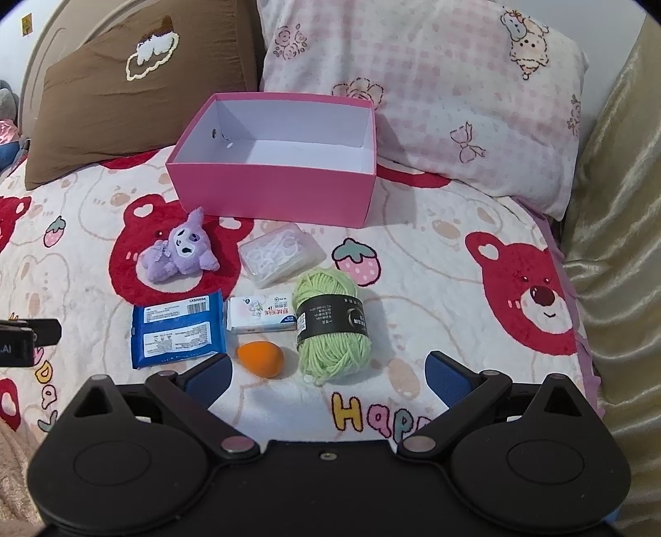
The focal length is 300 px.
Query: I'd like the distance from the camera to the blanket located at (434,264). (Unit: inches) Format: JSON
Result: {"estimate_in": 14.7}
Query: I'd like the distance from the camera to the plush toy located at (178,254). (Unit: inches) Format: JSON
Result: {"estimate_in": 13.1}
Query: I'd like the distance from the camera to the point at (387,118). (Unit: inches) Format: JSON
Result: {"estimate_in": 17.0}
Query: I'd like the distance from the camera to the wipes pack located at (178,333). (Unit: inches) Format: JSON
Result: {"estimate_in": 11.9}
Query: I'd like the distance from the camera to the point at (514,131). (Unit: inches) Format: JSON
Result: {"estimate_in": 15.8}
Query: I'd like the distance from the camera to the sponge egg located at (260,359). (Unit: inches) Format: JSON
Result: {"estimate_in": 11.1}
